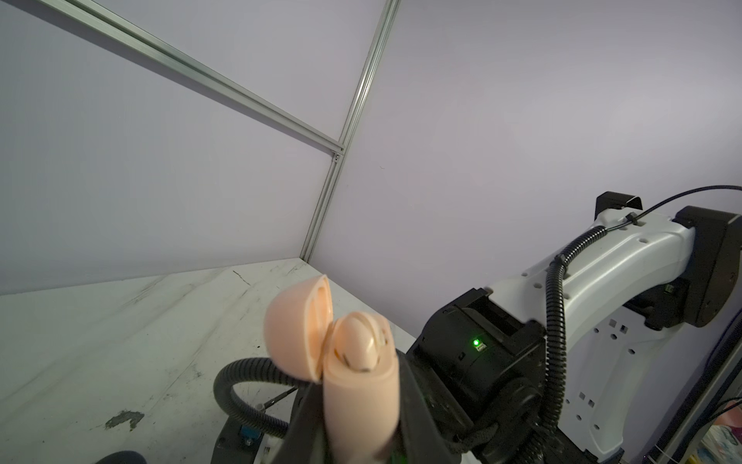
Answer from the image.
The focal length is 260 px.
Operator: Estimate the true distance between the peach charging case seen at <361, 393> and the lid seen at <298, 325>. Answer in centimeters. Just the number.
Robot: 2.4
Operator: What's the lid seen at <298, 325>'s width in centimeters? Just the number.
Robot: 1.9
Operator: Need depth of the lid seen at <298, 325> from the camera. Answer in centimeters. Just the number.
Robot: 7.4
